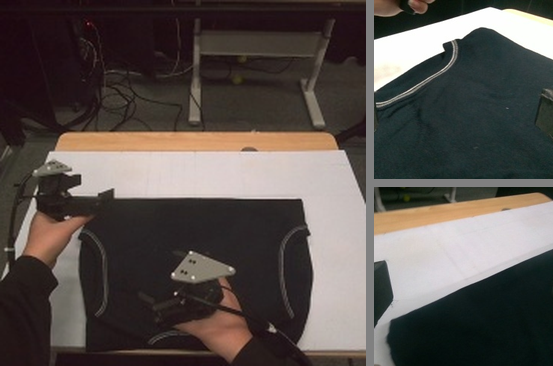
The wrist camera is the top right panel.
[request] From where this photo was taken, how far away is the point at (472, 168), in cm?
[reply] 14.9 centimeters
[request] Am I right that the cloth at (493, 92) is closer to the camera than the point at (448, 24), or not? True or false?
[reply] true
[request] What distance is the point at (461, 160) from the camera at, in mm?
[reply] 154 millimeters
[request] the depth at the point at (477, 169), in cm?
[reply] 14.8 centimeters
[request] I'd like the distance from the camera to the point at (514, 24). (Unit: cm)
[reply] 42.5 centimeters
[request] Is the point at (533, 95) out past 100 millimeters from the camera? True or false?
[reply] true
